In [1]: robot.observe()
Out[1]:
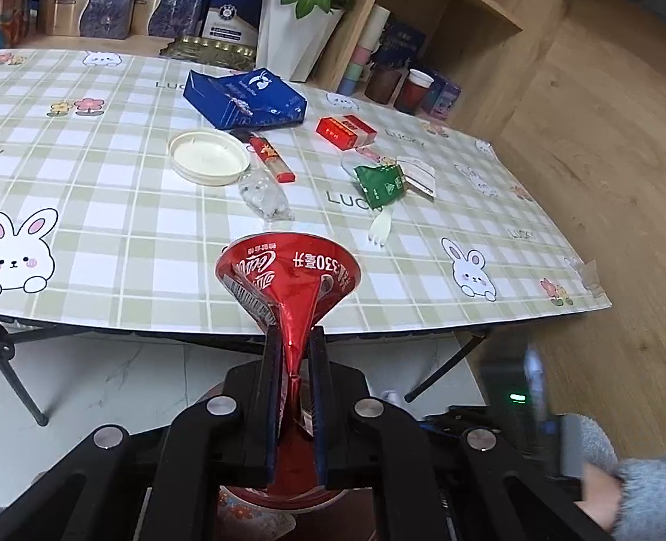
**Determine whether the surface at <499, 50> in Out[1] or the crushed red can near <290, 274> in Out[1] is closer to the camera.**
The nearer one is the crushed red can near <290, 274> in Out[1].

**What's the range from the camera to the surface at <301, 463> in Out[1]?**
The camera is 9.7 cm from the surface at <301, 463> in Out[1].

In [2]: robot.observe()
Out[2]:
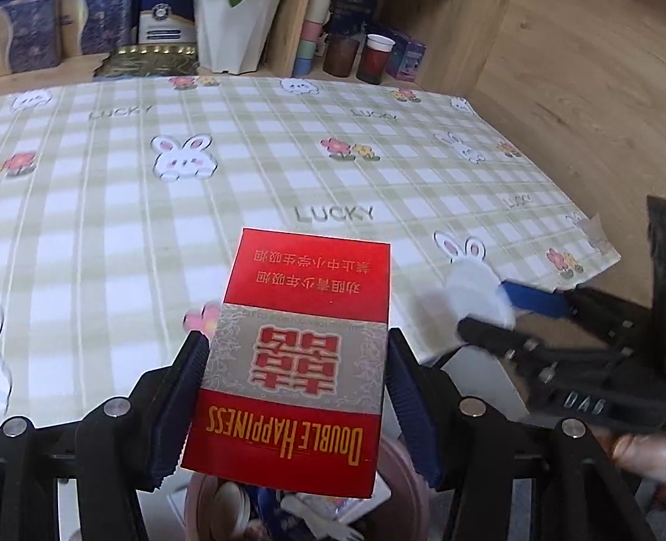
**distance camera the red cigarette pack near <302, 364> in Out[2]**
That's 10.4 cm.

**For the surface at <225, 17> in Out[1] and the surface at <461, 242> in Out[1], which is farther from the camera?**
The more distant is the surface at <225, 17> in Out[1].

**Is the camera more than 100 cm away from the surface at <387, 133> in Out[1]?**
nope

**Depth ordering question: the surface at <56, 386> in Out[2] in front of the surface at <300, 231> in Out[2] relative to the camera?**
yep

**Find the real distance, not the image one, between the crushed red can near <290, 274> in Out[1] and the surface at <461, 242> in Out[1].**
About 41.0 cm.

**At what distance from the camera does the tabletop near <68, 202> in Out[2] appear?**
Depth: 28.4 cm.

